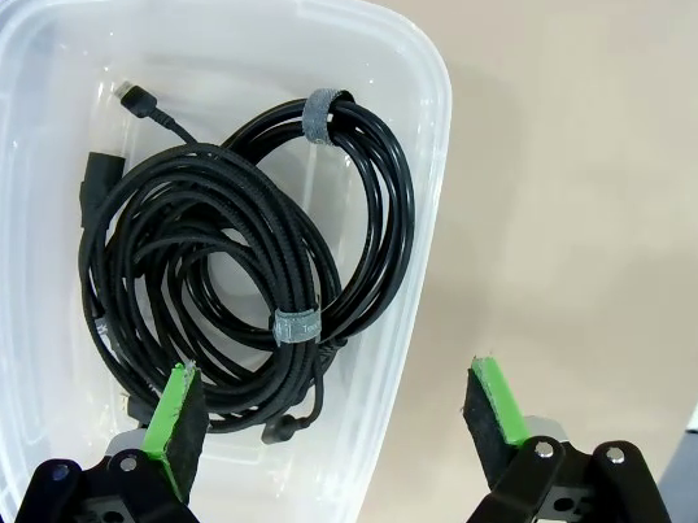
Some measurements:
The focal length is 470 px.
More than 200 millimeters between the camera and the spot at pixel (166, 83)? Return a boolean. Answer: True
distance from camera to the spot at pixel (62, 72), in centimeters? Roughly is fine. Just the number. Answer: 21
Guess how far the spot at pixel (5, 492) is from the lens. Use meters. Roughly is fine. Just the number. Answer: 0.20
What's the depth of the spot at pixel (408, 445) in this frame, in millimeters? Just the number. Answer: 342
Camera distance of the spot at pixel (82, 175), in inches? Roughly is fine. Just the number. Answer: 10
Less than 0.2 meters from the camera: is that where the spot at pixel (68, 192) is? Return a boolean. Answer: False
